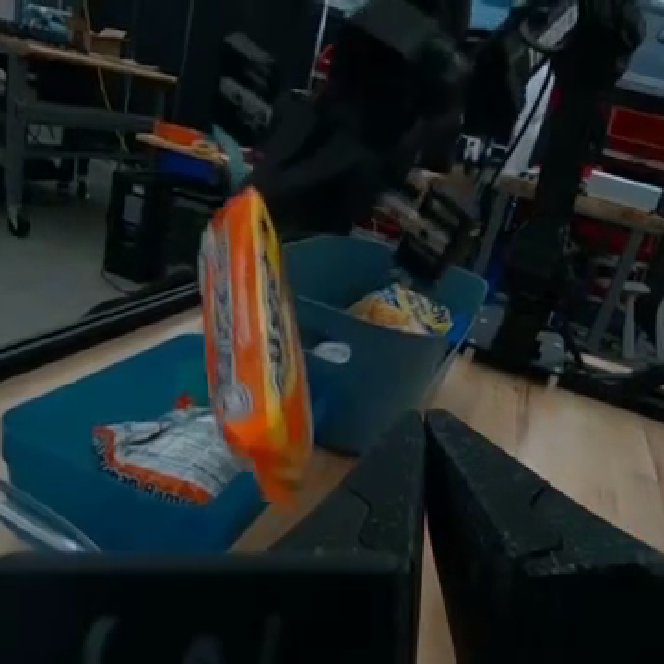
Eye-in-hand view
How far should you strafe to line up with the tall teal bin @ 377,386?
1.0 centimeters left
Approach-axis distance from fingertips to the tall teal bin @ 377,386, please.
30.8 centimeters
